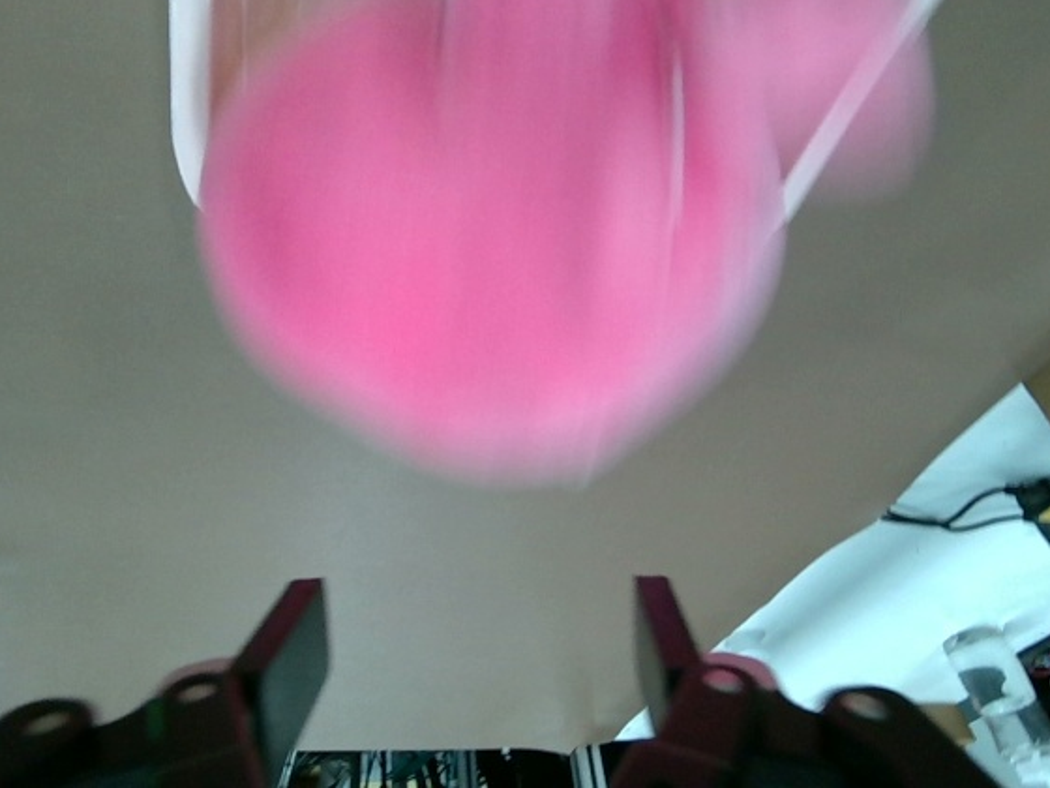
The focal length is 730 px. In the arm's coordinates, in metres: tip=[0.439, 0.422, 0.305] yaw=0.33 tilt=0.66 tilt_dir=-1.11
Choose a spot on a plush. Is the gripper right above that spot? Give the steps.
Plush: pixel (492, 216)
Where the gripper would land: (449, 201)
Gap right in the picture: about 0.017 m
Gap up in the picture: about -0.007 m
Picture right, in the arm's axes = (cos(yaw), sin(yaw)) = (cos(0.33), sin(0.33)) = (0.946, 0.324)
Picture up, in the arm's axes = (-sin(yaw), cos(yaw)) = (-0.324, 0.946)
Move = gap right * picture right + gap up * picture up = 0.017 * (0.946, 0.324) + (-0.007) * (-0.324, 0.946) = (0.018, -0.001) m
New position = tip + move = (0.439, 0.422) + (0.018, -0.001) = (0.457, 0.421) m
Length of the move = sqrt(0.018^2 + (-0.001)^2) = 0.018 m
Lined up (within 0.02 m)? 0.018 < 0.02, so yes
